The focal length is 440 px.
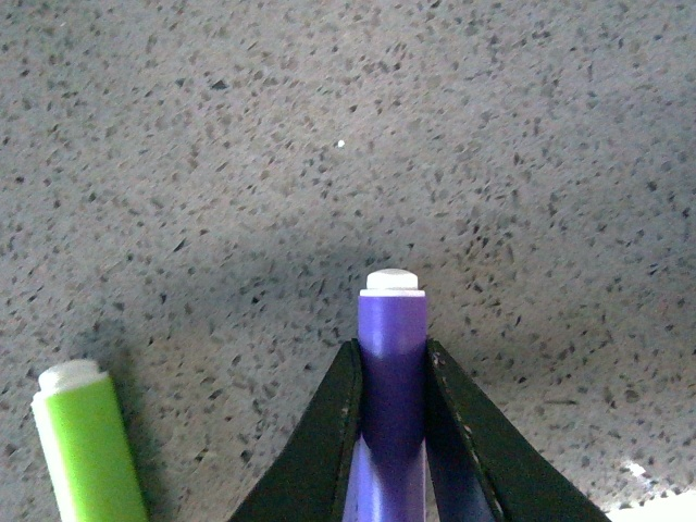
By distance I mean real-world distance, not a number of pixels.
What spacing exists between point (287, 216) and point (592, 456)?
94 mm

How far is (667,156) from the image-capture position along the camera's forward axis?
0.354 ft

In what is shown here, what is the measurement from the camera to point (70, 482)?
9.3 cm

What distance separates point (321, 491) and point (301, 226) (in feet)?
0.21

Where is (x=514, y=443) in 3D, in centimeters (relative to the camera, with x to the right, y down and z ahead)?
(2.6, 2.7, 6.7)

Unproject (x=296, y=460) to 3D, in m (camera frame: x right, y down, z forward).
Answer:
(-0.008, 0.028, 0.063)

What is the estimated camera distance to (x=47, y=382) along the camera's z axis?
94mm

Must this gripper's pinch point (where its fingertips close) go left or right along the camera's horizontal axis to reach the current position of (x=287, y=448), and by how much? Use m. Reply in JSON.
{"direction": "left", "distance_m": 0.018}

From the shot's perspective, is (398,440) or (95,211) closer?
(398,440)

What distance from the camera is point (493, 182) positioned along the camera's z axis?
10.8cm

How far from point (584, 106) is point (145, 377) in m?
0.13

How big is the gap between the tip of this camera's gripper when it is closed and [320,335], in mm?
17

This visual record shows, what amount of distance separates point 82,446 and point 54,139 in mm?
76

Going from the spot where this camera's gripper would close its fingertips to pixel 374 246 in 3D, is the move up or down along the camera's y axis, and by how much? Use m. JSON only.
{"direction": "up", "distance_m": 0.027}

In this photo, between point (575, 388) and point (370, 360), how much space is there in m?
0.05

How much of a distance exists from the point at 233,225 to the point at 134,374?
0.144 feet

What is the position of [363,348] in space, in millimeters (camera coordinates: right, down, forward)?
(3, 17, 93)

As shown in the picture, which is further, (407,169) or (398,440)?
(407,169)

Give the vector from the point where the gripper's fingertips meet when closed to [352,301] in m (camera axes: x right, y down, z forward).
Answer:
(-0.008, -0.013, 0.004)

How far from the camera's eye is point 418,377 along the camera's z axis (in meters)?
0.09

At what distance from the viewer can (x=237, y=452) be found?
10.4 centimetres

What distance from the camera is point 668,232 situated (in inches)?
4.19

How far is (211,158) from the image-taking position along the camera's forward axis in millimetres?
109

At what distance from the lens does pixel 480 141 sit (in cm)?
10.9
